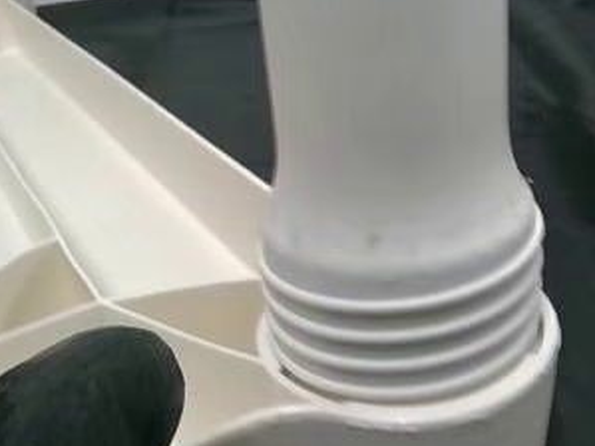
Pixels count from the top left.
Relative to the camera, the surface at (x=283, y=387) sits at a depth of 12.2 centimeters.
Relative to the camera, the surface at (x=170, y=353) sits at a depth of 9.8 centimeters.
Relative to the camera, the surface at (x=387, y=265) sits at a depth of 10.8 centimeters.
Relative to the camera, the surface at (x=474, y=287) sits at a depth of 10.8 centimeters.
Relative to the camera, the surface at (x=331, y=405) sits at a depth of 11.7 centimeters.
